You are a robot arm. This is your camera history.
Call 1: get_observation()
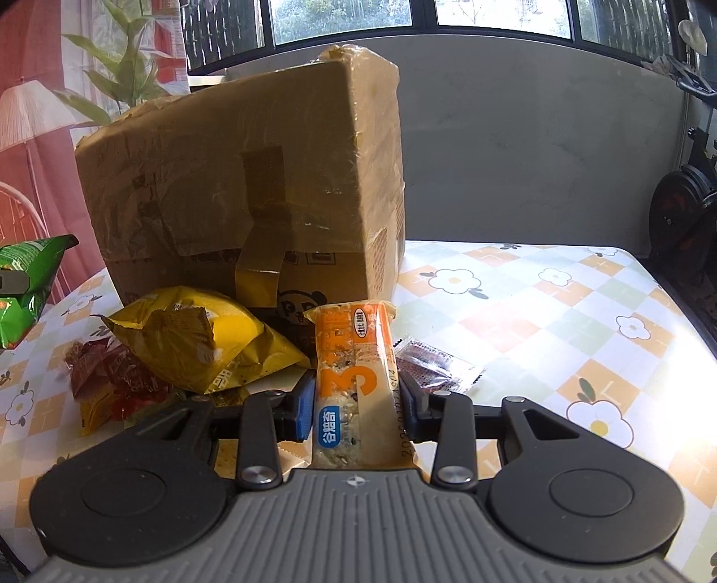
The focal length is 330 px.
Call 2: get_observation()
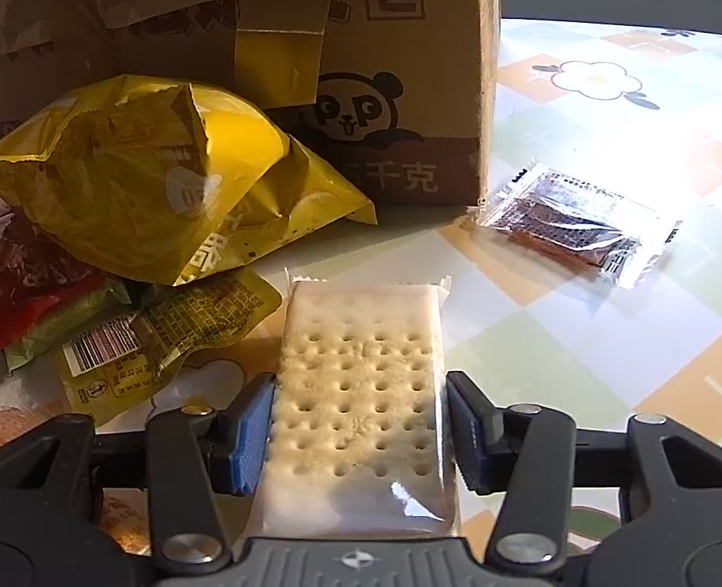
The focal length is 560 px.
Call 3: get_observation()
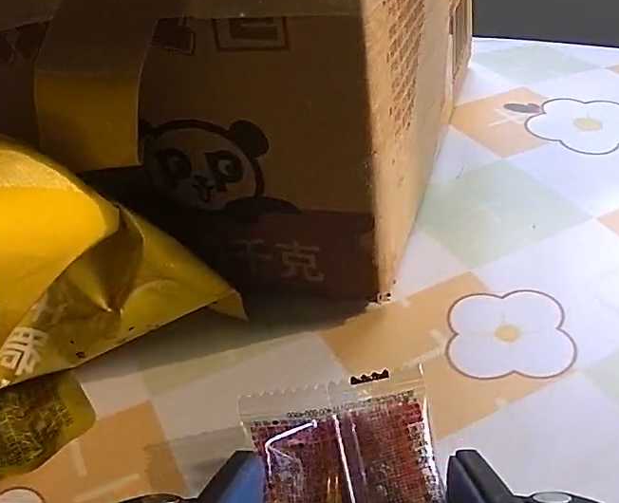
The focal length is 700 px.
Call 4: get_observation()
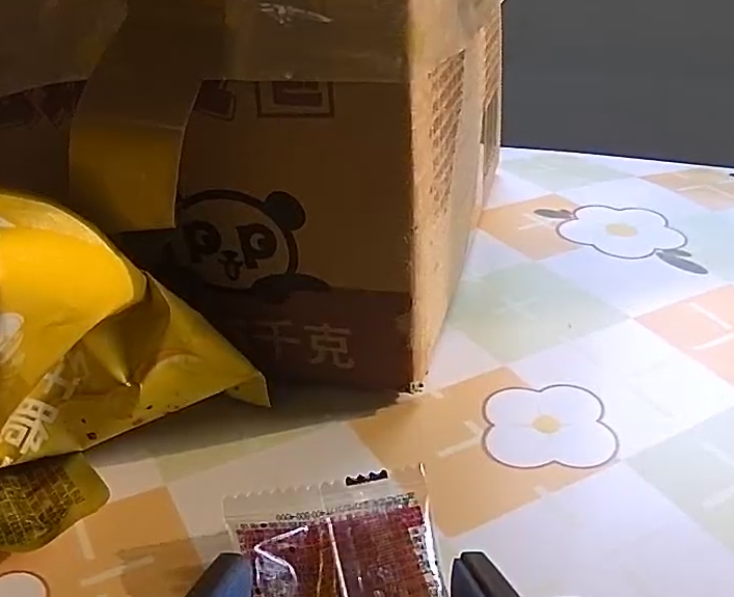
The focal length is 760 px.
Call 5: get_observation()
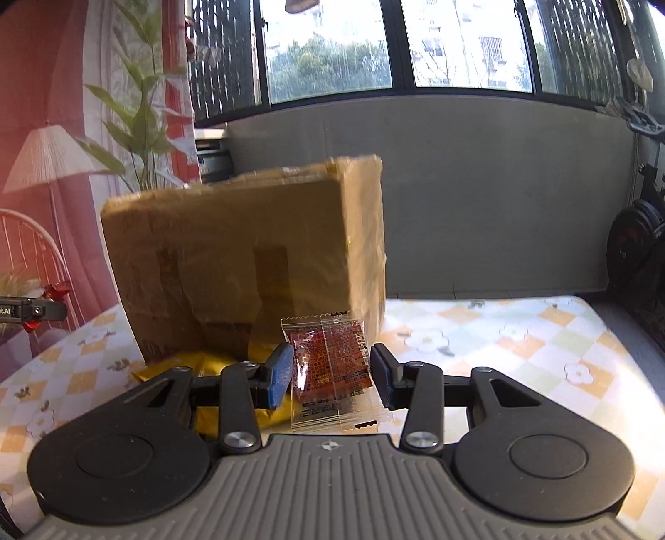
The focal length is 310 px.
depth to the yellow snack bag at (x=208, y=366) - 21.9 centimetres.
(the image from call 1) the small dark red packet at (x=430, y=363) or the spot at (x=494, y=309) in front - The small dark red packet at (x=430, y=363).
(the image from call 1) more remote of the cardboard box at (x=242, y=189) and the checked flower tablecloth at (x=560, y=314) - The checked flower tablecloth.
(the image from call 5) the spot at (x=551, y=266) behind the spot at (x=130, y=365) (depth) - 97.1 centimetres.
